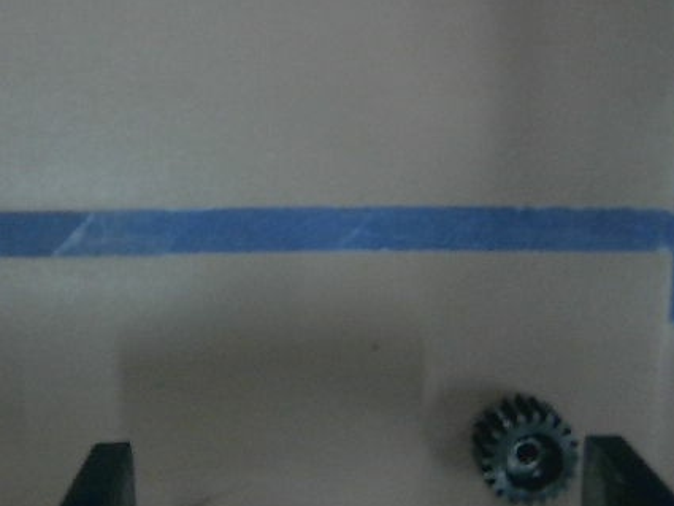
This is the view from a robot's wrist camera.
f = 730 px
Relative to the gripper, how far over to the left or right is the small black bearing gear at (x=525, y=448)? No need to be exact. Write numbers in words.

right by four centimetres

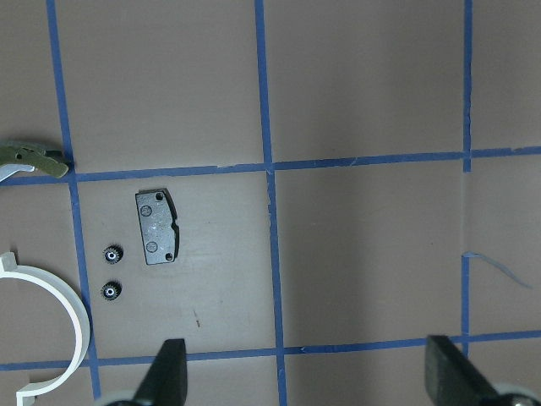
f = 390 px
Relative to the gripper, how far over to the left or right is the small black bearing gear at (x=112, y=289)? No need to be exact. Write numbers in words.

left by twenty-one centimetres

